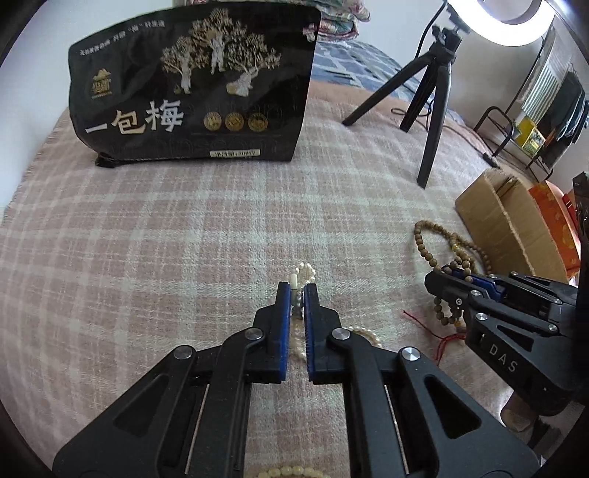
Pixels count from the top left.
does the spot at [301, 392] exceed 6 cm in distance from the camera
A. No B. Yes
B
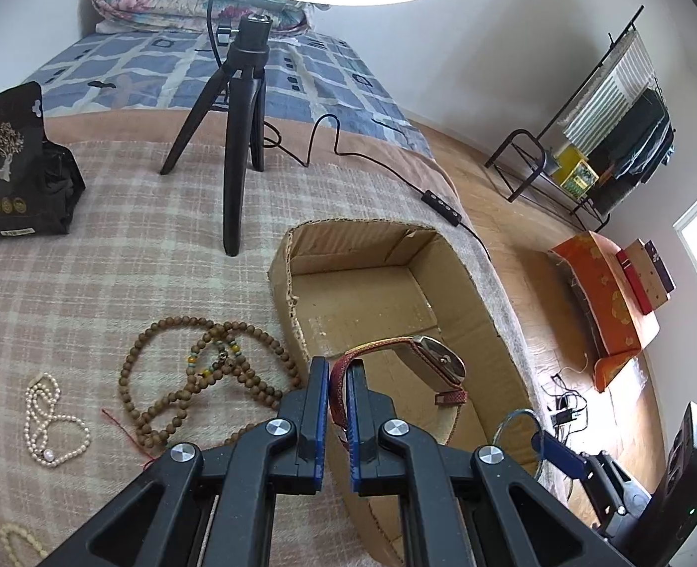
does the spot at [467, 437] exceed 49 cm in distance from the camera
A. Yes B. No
B
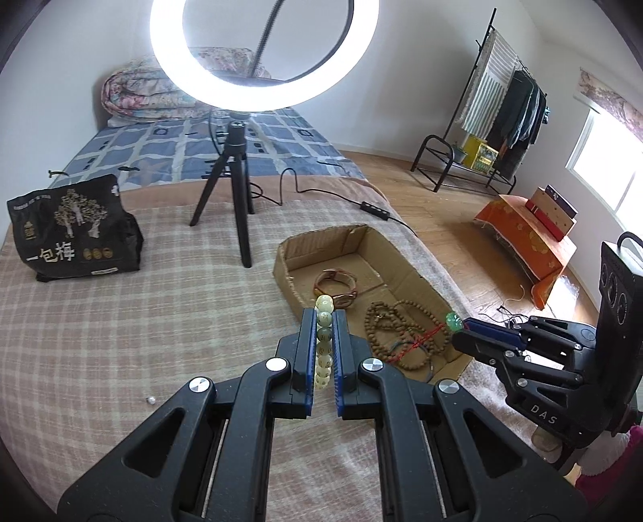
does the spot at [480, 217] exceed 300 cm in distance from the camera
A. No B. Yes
A
